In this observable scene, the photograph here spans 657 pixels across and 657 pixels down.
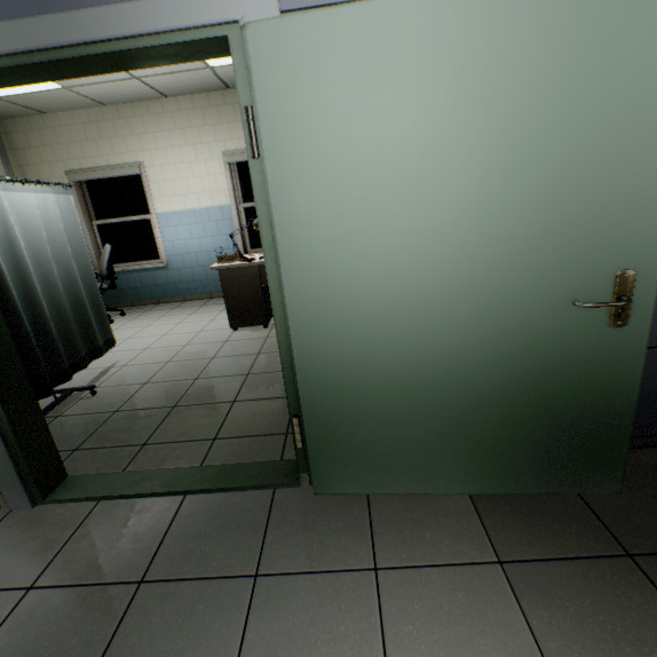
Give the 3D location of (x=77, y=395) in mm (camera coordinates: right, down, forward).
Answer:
(-2350, 625, 3415)

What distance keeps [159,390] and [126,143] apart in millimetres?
4861

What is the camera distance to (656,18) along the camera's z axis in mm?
1131

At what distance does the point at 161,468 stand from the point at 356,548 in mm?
1296

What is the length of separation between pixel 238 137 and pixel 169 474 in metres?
5.52

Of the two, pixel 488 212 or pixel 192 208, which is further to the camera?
pixel 192 208

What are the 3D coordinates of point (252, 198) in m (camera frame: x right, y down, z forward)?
(-1.34, -2.29, 6.43)

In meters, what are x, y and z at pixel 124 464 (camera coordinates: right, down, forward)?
(-1.31, 0.87, 2.36)

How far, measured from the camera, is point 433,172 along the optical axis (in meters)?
1.34

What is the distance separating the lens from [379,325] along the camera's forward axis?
61.3 inches

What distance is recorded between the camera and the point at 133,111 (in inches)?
231

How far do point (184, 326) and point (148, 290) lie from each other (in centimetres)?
219

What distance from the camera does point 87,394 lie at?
3.42 m

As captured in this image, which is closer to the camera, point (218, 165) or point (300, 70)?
point (300, 70)

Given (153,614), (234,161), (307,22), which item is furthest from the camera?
(234,161)

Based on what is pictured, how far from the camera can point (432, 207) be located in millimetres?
1379

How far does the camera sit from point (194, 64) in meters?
4.63

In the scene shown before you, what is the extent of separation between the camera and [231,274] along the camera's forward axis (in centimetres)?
450

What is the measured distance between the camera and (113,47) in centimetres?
136

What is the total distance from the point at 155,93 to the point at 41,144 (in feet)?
7.47

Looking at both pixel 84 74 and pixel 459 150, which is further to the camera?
pixel 84 74

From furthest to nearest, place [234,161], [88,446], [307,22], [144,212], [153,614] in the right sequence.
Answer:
[144,212] → [234,161] → [88,446] → [153,614] → [307,22]

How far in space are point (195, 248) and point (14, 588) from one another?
18.6ft
